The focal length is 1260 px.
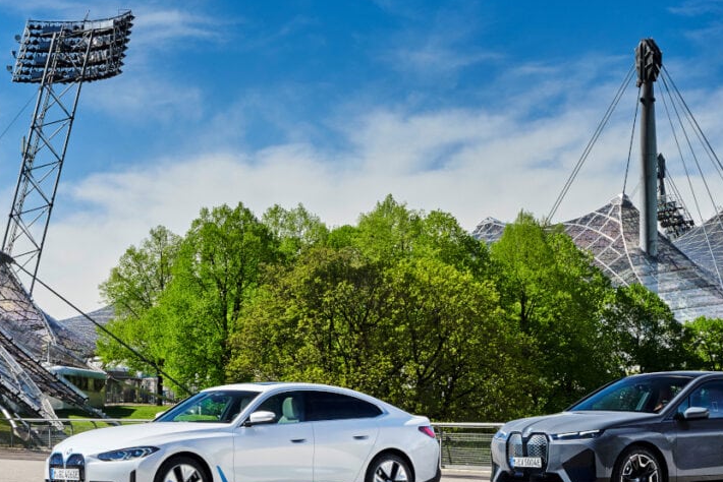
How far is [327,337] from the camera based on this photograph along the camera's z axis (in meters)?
46.9

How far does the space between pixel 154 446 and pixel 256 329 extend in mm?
33573

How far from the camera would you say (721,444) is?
1588 cm

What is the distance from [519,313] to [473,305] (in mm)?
10606

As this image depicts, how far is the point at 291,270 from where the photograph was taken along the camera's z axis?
164 ft

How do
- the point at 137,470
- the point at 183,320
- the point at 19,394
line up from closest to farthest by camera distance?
the point at 137,470
the point at 19,394
the point at 183,320

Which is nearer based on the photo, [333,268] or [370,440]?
[370,440]

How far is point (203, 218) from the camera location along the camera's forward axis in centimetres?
6249

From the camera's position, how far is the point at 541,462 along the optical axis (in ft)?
50.4

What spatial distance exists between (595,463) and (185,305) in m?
45.7

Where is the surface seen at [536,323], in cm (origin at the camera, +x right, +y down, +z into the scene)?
(800, 380, 5764)

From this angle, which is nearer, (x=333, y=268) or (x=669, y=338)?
(x=333, y=268)

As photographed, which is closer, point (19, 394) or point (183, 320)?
point (19, 394)

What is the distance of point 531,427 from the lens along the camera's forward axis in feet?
51.5

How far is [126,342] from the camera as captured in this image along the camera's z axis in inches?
2764

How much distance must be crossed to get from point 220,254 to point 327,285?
14039 millimetres

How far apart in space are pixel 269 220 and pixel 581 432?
2001 inches

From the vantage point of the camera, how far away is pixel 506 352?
47.7 m

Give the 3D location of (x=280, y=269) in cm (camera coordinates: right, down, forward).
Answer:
(-319, 114, 4981)

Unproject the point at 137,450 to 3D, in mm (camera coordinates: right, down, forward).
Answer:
(-2431, 2288, 13800)

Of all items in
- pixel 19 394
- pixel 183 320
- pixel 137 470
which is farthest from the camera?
pixel 183 320

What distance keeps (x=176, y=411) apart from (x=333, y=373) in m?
30.6

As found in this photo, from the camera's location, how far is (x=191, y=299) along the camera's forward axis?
5921cm
